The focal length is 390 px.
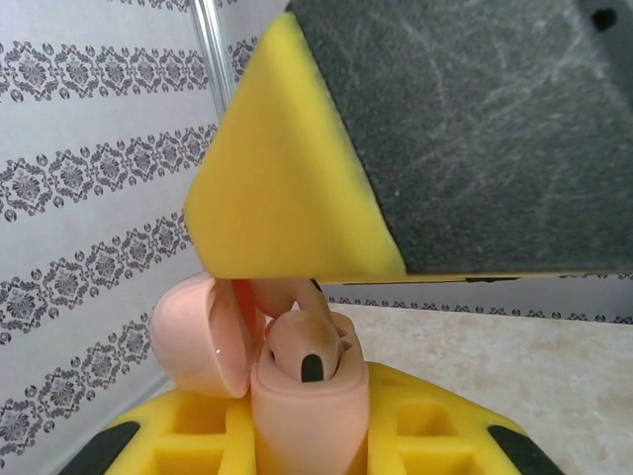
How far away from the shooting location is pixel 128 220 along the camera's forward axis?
0.605 metres

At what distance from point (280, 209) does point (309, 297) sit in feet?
0.117

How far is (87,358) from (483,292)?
642mm

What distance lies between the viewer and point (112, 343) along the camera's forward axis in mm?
578

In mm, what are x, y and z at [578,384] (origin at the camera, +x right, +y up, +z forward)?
(317, -170, 455)

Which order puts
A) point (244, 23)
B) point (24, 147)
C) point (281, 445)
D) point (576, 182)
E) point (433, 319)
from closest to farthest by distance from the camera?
point (576, 182) → point (281, 445) → point (24, 147) → point (433, 319) → point (244, 23)

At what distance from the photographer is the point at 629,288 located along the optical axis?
0.579 m

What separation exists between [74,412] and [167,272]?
0.242m

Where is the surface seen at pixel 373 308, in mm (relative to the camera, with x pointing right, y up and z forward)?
(117, -124, 715)

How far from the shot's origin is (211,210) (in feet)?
0.198

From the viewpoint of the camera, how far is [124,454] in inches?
2.45

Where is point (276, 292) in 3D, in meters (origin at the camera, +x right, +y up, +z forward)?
(-0.007, -0.011, 0.081)

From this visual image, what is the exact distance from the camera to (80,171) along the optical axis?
0.540m

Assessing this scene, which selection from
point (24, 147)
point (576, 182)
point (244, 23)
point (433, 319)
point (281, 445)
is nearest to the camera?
point (576, 182)

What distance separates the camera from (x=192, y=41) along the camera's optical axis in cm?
72.1

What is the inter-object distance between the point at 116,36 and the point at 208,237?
2.201ft

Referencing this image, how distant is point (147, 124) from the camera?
0.637 metres

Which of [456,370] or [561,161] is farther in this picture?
[456,370]

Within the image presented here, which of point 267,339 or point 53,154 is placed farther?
point 53,154

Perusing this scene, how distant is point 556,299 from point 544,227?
710 mm

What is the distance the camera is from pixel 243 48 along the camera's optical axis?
73.2cm

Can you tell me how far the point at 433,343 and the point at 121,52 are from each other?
2.140ft

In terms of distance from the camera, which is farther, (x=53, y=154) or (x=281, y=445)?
(x=53, y=154)
